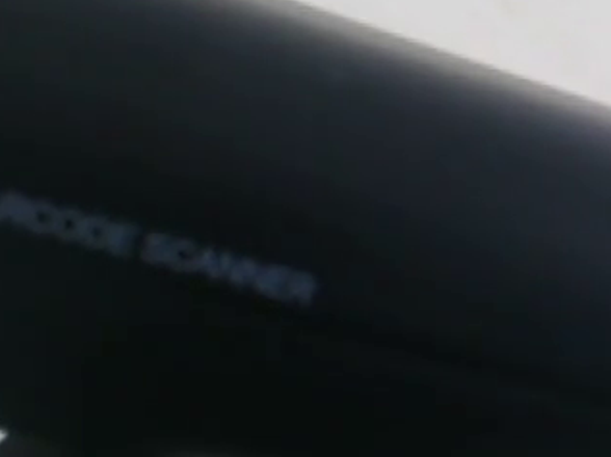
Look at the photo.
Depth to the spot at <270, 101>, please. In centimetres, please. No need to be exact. 6 centimetres
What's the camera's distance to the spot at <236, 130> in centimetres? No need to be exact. 6 centimetres
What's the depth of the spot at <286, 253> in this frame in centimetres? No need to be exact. 6 centimetres
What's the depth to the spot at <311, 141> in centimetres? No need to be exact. 6 centimetres
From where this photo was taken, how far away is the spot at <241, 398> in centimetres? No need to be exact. 6 centimetres
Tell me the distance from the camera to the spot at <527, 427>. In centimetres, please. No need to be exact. 7 centimetres
